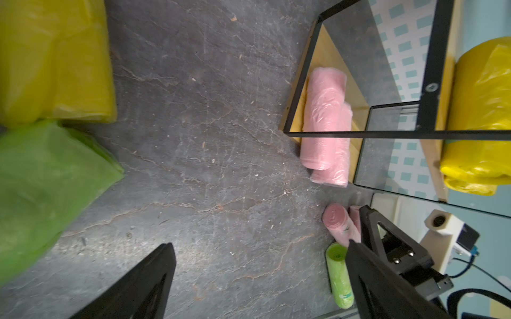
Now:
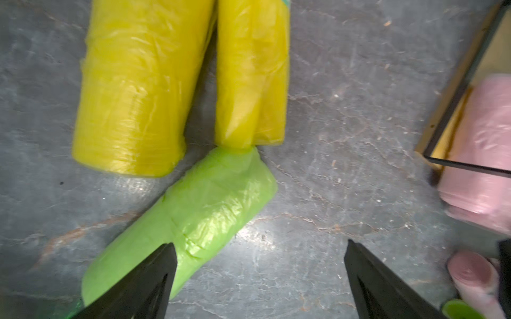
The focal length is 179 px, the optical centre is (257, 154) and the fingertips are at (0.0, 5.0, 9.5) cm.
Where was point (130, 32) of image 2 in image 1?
out of view
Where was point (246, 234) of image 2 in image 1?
[102, 236]
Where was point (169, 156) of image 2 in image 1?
out of view
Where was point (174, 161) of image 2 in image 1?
out of view
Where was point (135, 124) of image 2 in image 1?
out of view
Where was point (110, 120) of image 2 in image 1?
out of view
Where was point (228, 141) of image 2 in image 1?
[9, 117]
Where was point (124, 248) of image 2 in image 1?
out of view
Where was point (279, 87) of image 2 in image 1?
[86, 55]
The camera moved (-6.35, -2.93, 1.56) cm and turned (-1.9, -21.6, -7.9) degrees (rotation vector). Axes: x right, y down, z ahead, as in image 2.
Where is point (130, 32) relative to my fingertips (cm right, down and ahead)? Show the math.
In image 1: out of view, so can't triangulate
Estimated depth: about 8.9 cm
Right of the camera: about -6.4 cm
Down from the camera: about -5.8 cm
From the fingertips = (right, down, depth) - fingertips = (-6.4, -5.8, 8.9) - (0.0, 5.0, 9.5) = (-6.4, -10.8, -0.6) cm
Would the fingertips close on that exact spot? no
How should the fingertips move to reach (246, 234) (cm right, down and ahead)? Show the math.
In image 1: (102, 236)
Lens distortion: small
Corrected for the turn = (102, 236) rotated by (1.9, 21.6, 7.9) degrees = (189, 200)
Shift in x = 189 - 246 = -57 px
Pixels from centre = 189 - 257 = -68 px
Depth = (focal length * move right - pixels from centre * move ahead) / shift = (179 * (-6.35) - (-68) * 1.56) / (-57) = (-1136.65 - (-106.08)) / (-57) = -1030.57 / (-57) = 18.1 cm
Right of the camera: about -1.1 cm
Down from the camera: about 7.6 cm
From the fingertips = (right, down, depth) - fingertips = (-1.1, 7.6, 18.1) - (0.0, 5.0, 9.5) = (-1.1, 2.6, 8.6) cm
Would the fingertips close on that exact spot? no
